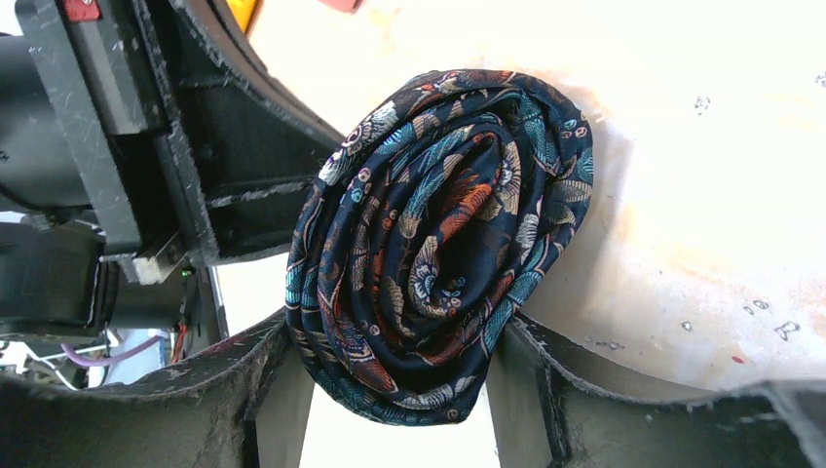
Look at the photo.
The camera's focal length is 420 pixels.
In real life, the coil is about 10.0 cm long.
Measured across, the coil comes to 6.3 cm.
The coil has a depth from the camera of 10.8 cm.
